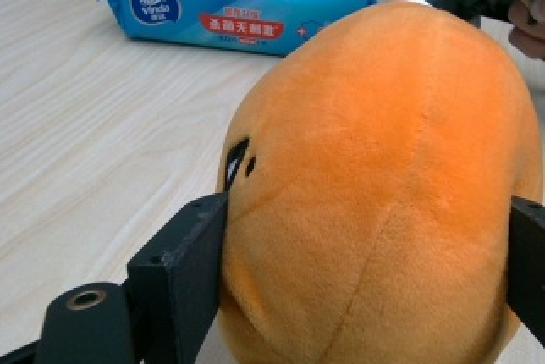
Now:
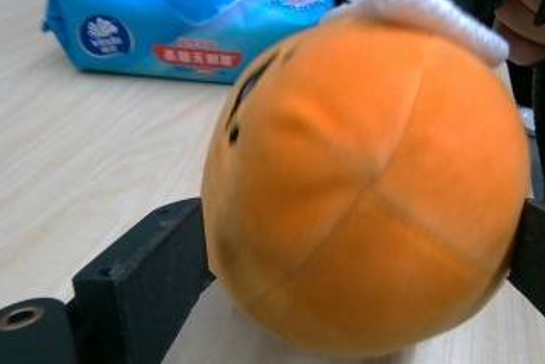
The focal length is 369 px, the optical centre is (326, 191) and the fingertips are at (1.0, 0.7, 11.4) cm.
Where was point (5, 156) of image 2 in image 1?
[67, 114]
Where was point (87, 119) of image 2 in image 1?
[137, 83]
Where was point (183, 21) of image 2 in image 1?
out of view
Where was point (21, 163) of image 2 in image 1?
[80, 121]
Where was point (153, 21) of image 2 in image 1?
out of view
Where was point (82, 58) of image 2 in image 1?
[132, 25]
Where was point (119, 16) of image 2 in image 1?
out of view
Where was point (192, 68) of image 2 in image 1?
[235, 37]
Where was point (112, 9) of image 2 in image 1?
out of view
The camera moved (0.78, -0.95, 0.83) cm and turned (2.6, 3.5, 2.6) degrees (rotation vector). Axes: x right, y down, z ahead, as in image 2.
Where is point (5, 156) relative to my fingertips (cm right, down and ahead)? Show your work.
Same point in image 1: (67, 114)
Lens distortion: small
With the camera's turn undone = (67, 114) rotated by (-2.6, -3.5, -2.6) degrees = (31, 141)
Shift in x = 31 − 5 = 26 px
Pixels from centre = 31 − 326 = -295 px
Depth = (focal length × move right − pixels from centre × move ahead) ÷ shift = (369 × 0.78 − (-295) × 0.83) ÷ 26 = (287.82 − (-244.85)) ÷ 26 = 532.67 ÷ 26 = 20.5 cm
Right of the camera ≈ -18.0 cm
Down from the camera ≈ -2.0 cm
Offset = (right, down, depth) − fingertips = (-18.0, -2.0, 20.5) − (1.0, 0.7, 11.4) = (-19.0, -2.7, 9.1) cm
If I closed now, would that point be between the fingertips? no
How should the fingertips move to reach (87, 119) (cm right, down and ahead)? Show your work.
Same point in image 1: (137, 83)
Lens distortion: small
With the camera's turn undone = (137, 83) rotated by (-2.6, -3.5, -2.6) degrees = (106, 107)
Shift in x = 106 − 87 = 19 px
Pixels from centre = 106 − 326 = -220 px
Depth = (focal length × move right − pixels from centre × move ahead) ÷ shift = (369 × 0.78 − (-220) × 0.83) ÷ 19 = (287.82 − (-182.6)) ÷ 19 = 470.42 ÷ 19 = 24.8 cm
Right of the camera ≈ -16.3 cm
Down from the camera ≈ -4.9 cm
Offset = (right, down, depth) − fingertips = (-16.3, -4.9, 24.8) − (1.0, 0.7, 11.4) = (-17.3, -5.6, 13.4) cm
If I closed now, would that point be between the fingertips? no
